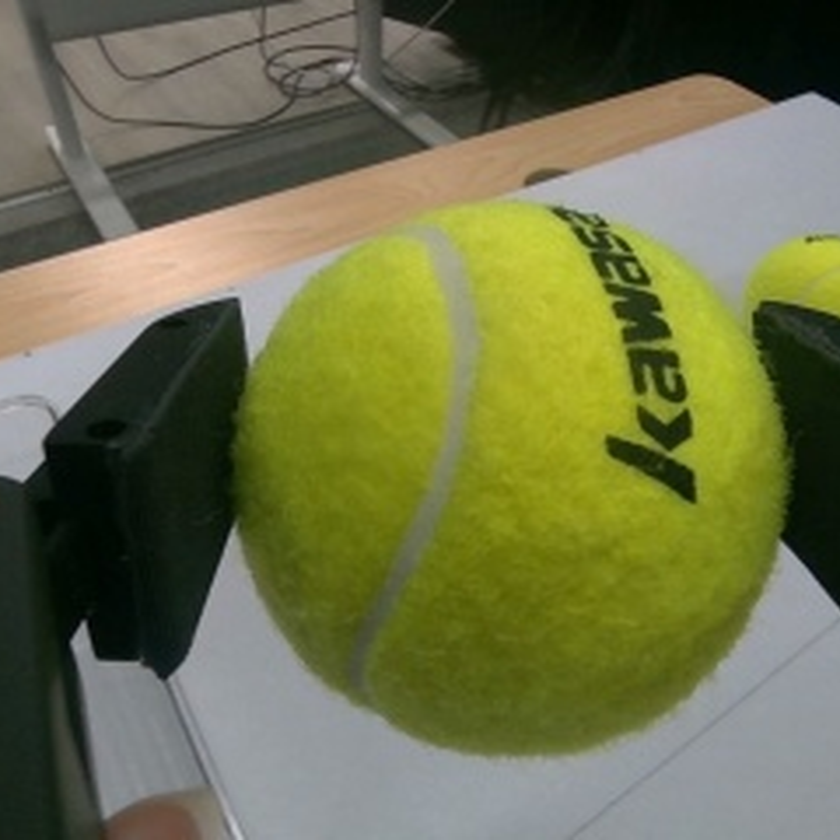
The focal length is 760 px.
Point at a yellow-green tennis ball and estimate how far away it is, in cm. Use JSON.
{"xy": [512, 456], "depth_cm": 6.0}
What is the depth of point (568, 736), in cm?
7.1
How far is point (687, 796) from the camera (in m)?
0.237
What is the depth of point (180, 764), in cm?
23.3
